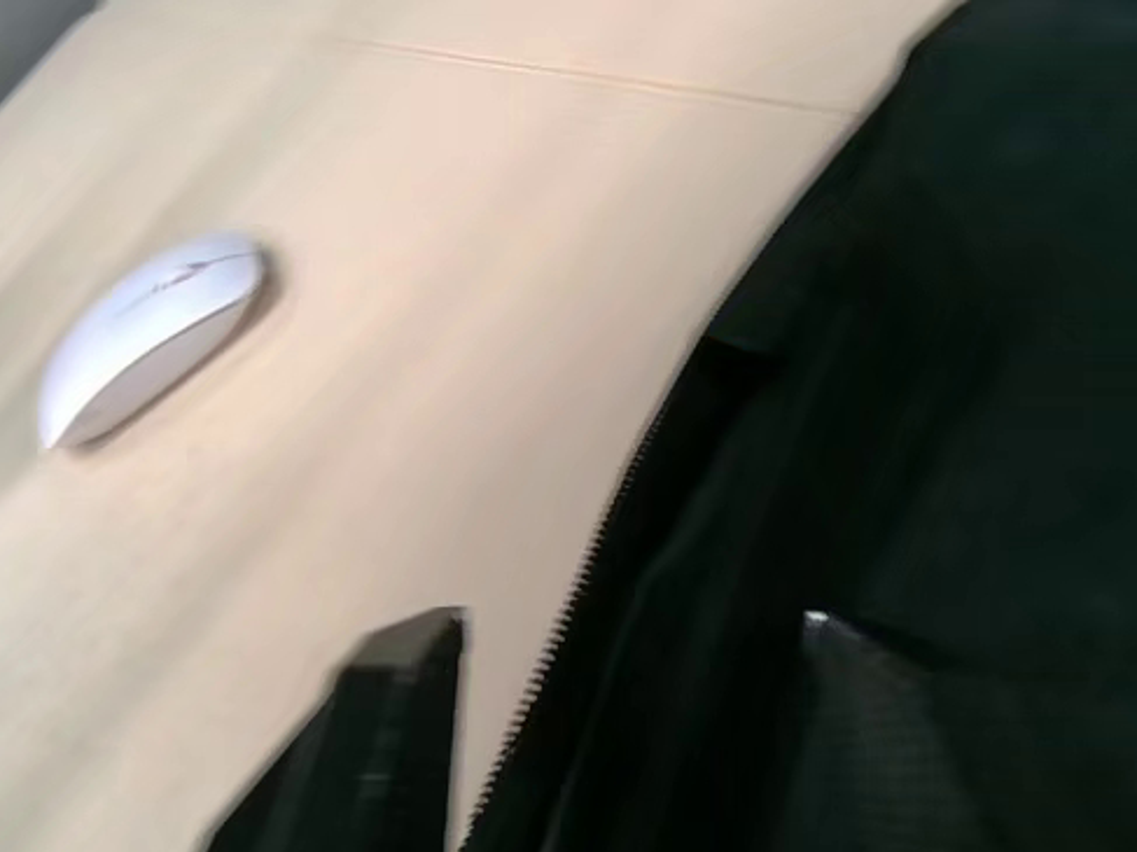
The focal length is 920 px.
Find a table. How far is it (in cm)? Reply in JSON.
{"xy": [398, 278], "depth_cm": 29.5}
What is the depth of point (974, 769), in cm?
6.5
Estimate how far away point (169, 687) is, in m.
0.25
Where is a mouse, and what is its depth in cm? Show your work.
Position in the image: (155, 341)
Edge pixels: (38, 419), (257, 244)
Apparent size = √((257 - 38)² + (419 - 244)²) = 280 px
Real size ≈ 10.7 cm
Distance = focal length · real size / apparent size = 920 · 10.7 / 280 = 35.2 cm
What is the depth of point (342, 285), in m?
0.31
